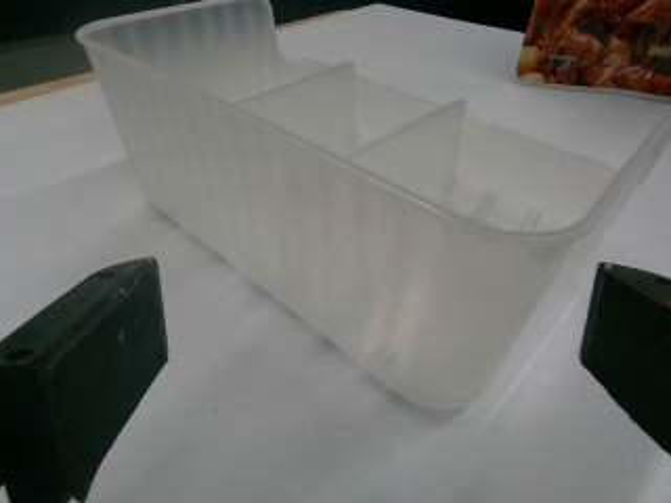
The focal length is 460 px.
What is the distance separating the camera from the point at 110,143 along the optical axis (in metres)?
0.318

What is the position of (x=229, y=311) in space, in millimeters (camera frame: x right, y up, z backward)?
(-48, -27, -204)

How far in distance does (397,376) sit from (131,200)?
0.192m

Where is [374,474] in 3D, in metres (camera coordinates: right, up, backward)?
(0.013, -0.075, -0.152)

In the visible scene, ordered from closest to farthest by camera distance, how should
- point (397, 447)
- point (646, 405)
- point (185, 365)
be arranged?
1. point (646, 405)
2. point (397, 447)
3. point (185, 365)

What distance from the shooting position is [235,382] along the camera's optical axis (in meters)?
0.177

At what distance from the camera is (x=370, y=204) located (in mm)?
124

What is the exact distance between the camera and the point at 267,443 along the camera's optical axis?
15.9 centimetres

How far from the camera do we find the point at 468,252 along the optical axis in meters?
0.111

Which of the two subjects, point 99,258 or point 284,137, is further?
point 99,258

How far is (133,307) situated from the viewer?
81 millimetres

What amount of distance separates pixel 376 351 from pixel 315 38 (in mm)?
458

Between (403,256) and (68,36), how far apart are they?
1731 mm

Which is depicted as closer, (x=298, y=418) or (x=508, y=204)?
(x=298, y=418)

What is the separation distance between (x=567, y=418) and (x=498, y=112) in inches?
11.09

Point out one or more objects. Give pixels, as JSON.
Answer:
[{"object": "tray", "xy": [344, 158]}]

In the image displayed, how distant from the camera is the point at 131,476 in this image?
14.8 cm

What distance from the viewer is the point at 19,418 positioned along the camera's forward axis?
0.060 meters
